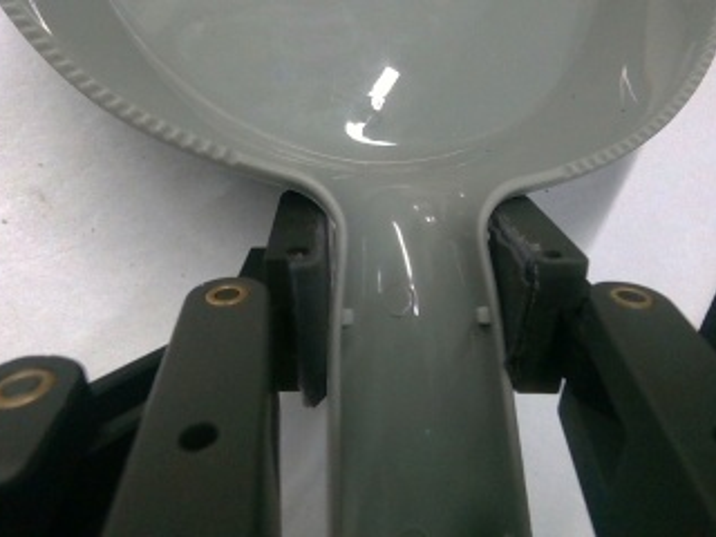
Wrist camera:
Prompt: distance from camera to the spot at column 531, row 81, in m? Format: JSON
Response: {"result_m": 0.127}

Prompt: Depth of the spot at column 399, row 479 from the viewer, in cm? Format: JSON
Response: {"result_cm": 7.8}

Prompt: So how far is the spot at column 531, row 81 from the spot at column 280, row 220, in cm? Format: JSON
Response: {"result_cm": 8.1}

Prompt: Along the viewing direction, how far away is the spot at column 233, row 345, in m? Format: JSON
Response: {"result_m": 0.064}

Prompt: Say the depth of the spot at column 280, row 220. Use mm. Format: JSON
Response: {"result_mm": 90}

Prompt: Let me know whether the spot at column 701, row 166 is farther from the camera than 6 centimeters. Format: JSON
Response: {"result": true}

